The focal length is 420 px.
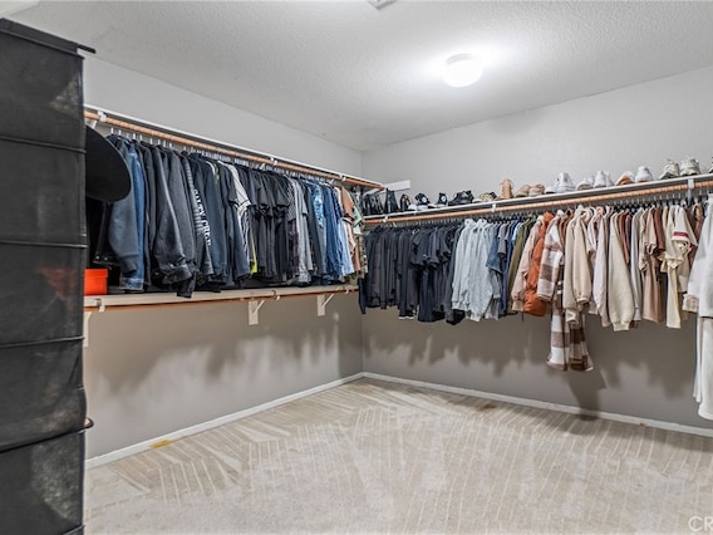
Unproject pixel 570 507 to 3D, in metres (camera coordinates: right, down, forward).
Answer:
(1.00, 1.12, 1.95)

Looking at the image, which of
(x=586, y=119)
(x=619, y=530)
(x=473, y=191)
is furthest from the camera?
(x=473, y=191)

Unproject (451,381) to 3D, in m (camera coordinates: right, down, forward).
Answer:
(0.90, 1.07, 3.99)

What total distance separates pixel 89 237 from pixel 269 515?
59.8 inches

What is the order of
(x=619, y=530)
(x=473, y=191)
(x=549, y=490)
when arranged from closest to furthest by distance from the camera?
(x=619, y=530)
(x=549, y=490)
(x=473, y=191)

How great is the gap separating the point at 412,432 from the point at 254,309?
4.81ft

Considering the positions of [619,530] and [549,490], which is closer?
[619,530]

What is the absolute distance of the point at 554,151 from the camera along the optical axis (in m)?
3.46

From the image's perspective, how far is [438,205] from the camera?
12.5 feet

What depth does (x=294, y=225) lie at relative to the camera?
3.02 metres

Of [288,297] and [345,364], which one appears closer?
[288,297]

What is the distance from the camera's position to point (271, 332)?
12.1 feet

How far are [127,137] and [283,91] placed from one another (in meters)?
1.17

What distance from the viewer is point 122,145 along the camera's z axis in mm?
2247

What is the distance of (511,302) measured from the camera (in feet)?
10.1

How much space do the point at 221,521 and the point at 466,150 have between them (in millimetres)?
3437

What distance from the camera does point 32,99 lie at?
30.7 inches

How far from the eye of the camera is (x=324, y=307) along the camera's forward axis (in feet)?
13.1

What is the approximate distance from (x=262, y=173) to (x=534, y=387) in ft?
9.02

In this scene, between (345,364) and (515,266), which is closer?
(515,266)

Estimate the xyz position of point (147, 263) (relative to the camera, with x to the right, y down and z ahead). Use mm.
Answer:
(-1088, -23, 2243)

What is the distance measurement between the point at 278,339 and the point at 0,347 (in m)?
3.05

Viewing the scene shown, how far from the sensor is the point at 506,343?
12.0ft
